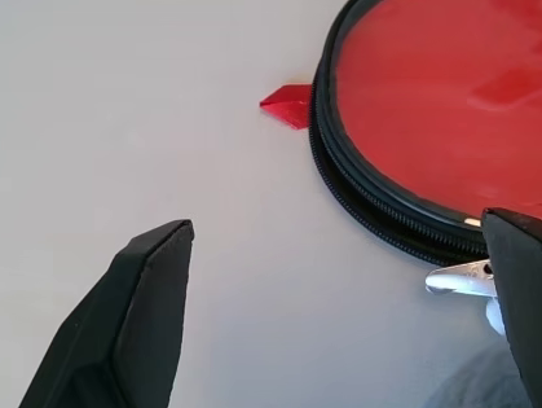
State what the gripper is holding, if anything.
Nothing appears to be held
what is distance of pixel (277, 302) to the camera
approx. 21.0 cm
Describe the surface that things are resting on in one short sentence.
Things are resting on a plain, smooth, light grey surface.
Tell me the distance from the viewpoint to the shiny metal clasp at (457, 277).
approx. 18.3 cm
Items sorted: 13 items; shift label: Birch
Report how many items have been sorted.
13 items
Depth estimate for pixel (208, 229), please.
approx. 23.6 cm
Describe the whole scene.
A round red case with a black zippered edge sits at the upper right, with a shiny red tab sticking out from its side. Two dark gripper fingers reach in from the lower corners, and a silver metal clasp and part of a blurry grey object are visible near the right one.
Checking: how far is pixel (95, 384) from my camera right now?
approx. 7.7 cm
